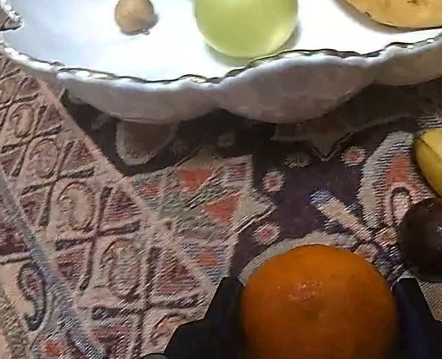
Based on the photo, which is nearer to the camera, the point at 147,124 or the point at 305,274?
the point at 305,274

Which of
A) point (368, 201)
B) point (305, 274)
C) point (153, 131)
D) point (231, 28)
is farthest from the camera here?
point (153, 131)

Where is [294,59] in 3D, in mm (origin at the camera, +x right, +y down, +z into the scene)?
(17, -29, 94)

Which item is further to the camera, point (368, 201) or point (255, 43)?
point (255, 43)

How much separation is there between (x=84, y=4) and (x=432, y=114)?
19.9 cm

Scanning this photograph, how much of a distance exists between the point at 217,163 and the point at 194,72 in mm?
51

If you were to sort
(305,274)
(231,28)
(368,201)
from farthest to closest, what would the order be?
(231,28), (368,201), (305,274)

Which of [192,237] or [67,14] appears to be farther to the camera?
[67,14]

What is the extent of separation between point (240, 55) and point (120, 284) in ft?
0.362

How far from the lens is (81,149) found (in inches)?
7.73

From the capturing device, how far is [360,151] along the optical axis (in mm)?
157

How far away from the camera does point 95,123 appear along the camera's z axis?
0.666ft

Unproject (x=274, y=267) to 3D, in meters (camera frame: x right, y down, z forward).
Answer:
(0.014, 0.024, 0.109)

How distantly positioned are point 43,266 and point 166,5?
0.160 m

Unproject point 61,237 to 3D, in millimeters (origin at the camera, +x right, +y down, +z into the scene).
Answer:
(-72, 25, 172)

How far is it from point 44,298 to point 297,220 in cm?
11.1

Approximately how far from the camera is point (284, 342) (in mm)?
94

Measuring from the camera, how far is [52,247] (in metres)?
0.171

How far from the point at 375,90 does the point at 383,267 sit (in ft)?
0.261

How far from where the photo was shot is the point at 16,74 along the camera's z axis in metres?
0.250

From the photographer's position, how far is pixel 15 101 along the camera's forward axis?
0.233 metres

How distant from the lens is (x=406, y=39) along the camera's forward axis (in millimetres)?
167

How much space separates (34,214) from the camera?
7.19 inches
